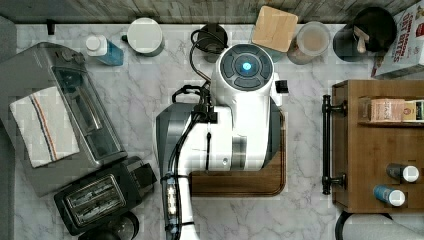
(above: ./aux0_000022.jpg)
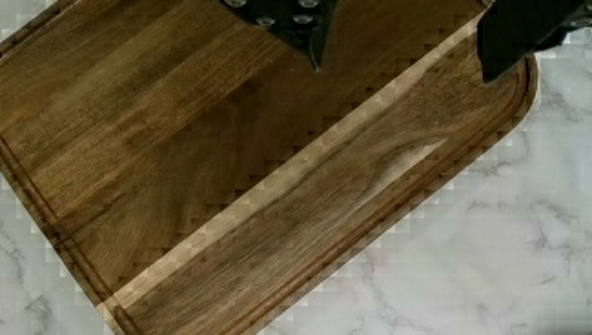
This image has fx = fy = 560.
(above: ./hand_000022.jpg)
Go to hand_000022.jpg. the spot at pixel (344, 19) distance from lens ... 45.4 centimeters
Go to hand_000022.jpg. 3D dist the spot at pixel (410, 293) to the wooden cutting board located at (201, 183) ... 18.3 centimeters
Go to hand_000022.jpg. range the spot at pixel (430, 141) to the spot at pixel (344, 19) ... 12.0 centimeters
